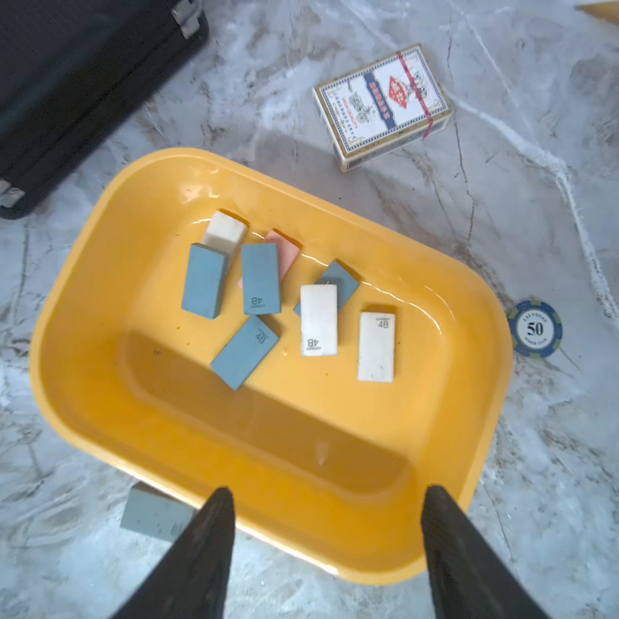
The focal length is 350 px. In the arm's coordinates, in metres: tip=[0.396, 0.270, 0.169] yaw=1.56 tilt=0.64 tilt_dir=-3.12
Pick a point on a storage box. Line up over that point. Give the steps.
Storage box: pixel (82, 322)
Going straight down, the gripper lands at: (336, 427)
Gap right in the picture ~ -0.151 m
Gap up in the picture ~ 0.061 m
Picture right, in the arm's axes = (cos(yaw), sin(yaw)) = (cos(1.56), sin(1.56)) = (0.011, 1.000)
Picture up, in the arm's axes = (-sin(yaw), cos(yaw)) = (-1.000, 0.011)
Move = gap right * picture right + gap up * picture up = -0.151 * (0.011, 1.000) + 0.061 * (-1.000, 0.011) = (-0.063, -0.150) m
Goal = tip + move = (0.396, 0.270) + (-0.063, -0.150) = (0.333, 0.120) m
Distance to move = sqrt((-0.063)**2 + (-0.150)**2) = 0.163 m
Lined up before the move (within 0.02 m)? 0.163 >= 0.02, so no
